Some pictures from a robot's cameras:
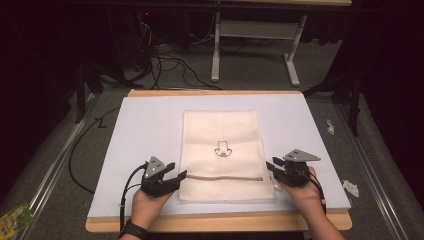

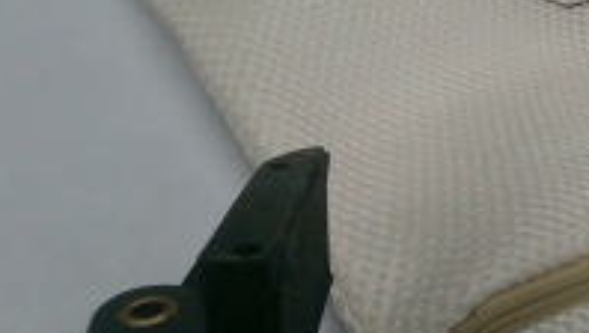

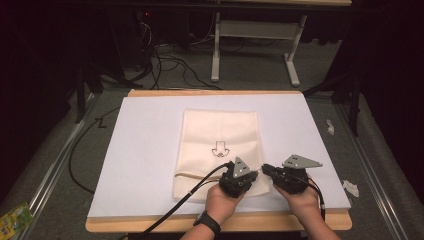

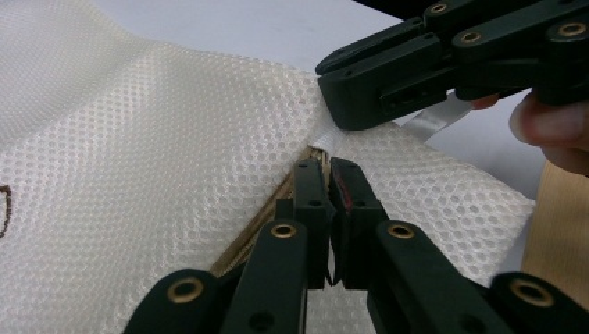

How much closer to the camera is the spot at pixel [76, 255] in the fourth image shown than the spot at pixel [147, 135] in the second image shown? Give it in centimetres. 7
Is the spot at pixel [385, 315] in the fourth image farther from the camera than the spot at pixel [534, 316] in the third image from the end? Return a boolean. False
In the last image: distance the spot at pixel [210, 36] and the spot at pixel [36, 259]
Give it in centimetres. 21
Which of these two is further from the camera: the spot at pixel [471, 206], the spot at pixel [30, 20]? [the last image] spot at pixel [30, 20]
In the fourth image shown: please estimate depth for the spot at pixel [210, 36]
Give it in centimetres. 26
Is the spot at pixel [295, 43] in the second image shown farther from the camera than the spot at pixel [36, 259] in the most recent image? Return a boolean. True
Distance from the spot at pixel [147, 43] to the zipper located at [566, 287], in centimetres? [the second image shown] 14
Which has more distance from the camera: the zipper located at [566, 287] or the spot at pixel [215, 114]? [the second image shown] spot at pixel [215, 114]
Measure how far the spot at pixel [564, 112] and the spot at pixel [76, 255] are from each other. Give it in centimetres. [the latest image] 18
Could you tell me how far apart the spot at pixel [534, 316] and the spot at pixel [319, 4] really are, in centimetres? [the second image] 13
